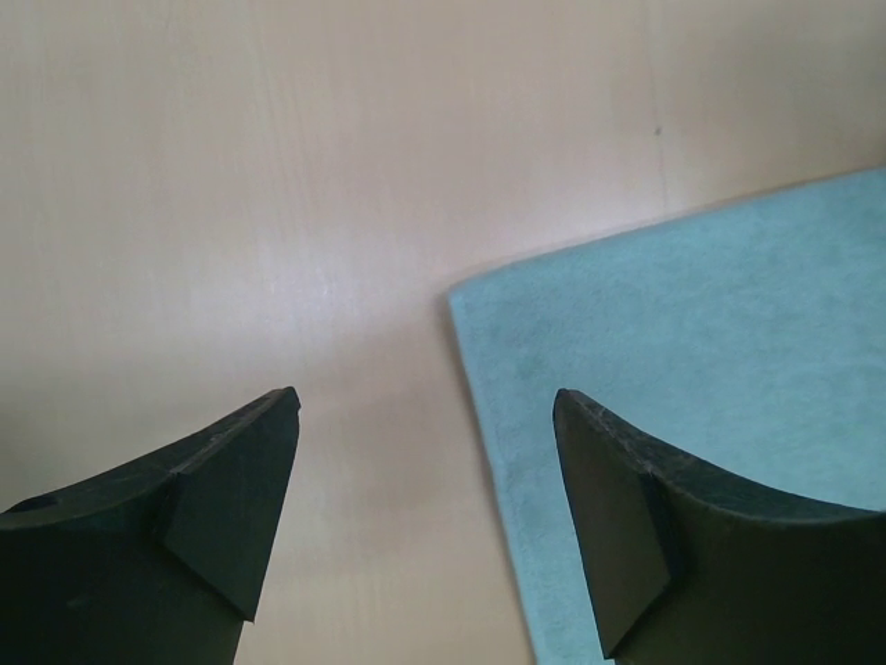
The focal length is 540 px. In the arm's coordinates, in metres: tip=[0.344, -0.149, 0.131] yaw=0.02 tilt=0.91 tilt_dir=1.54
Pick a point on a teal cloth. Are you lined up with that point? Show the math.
Teal cloth: pixel (727, 329)
Where the gripper would land if lowered straight down: (417, 378)
Error right in the image ≈ 0.157 m
Error up in the image ≈ 0.024 m
Image right, in the arm's axes = (cos(yaw), sin(yaw)) = (cos(0.02), sin(0.02)) = (1.000, 0.020)
Image up, in the arm's axes = (-sin(yaw), cos(yaw)) = (-0.020, 1.000)
Move = error right × image right + error up × image up = 0.157 × (1.000, 0.020) + 0.024 × (-0.020, 1.000) = (0.157, 0.027) m
Target = tip + move = (0.344, -0.149) + (0.157, 0.027) = (0.501, -0.122) m
Distance to move = √(0.157² + 0.027²) = 0.159 m
Lined up (within 0.02 m)? 0.159 ≥ 0.02, so no
